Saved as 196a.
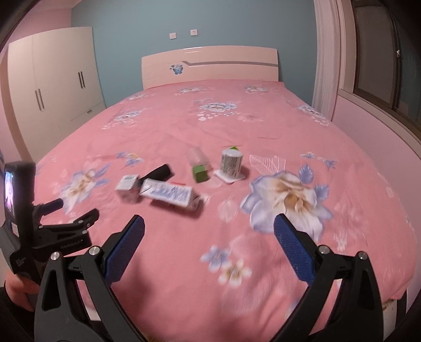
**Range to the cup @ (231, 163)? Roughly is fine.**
About 37cm.

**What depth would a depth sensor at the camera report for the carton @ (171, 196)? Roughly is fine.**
30cm.

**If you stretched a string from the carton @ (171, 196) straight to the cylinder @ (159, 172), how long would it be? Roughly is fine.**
12cm or so.

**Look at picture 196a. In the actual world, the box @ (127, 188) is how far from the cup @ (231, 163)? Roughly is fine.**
About 24cm apart.

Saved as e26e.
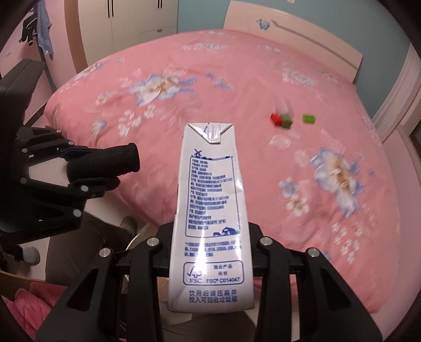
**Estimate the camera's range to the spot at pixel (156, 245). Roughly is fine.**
Around 7cm.

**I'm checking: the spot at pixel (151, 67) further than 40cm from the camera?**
yep

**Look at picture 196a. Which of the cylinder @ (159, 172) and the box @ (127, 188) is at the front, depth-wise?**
The box is closer.

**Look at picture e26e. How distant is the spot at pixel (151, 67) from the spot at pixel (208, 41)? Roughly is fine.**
It's about 75cm.

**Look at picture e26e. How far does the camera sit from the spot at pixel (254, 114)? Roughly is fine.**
42cm from the camera.

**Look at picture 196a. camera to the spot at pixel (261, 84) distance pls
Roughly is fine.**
152cm or so.

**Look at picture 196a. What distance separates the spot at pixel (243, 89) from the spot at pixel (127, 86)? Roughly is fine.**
It's about 179cm.

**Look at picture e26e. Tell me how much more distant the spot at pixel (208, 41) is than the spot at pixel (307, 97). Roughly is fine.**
40cm more distance.

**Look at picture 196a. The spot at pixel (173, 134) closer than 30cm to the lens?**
nope

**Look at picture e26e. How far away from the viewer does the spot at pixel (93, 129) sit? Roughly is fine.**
About 33cm.

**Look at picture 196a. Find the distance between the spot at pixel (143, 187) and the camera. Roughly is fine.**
Estimated at 33cm.

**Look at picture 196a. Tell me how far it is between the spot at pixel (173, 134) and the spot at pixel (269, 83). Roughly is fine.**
158cm

